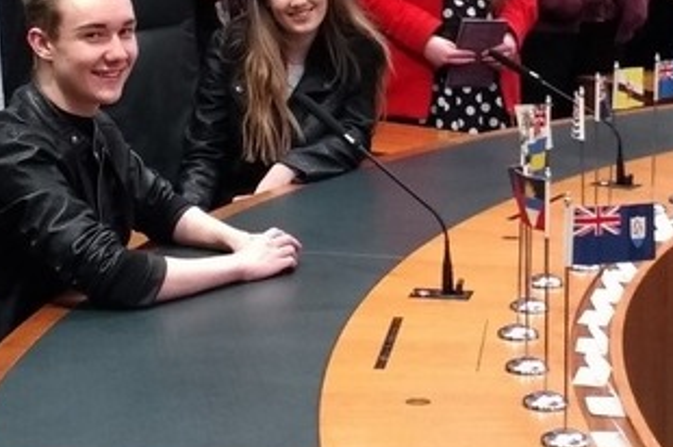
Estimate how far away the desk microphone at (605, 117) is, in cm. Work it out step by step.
Edges: (503, 52), (629, 188)
Actual span parallel to the image plane ~ 38.2 cm
Apparent span = sqrt((629 - 503)**2 + (188 - 52)**2) = 185 px
Focal length ~ 1800 px
Distance from the camera = focal length * actual span / apparent span = 1800 * 38.2 / 185 = 371.7 cm
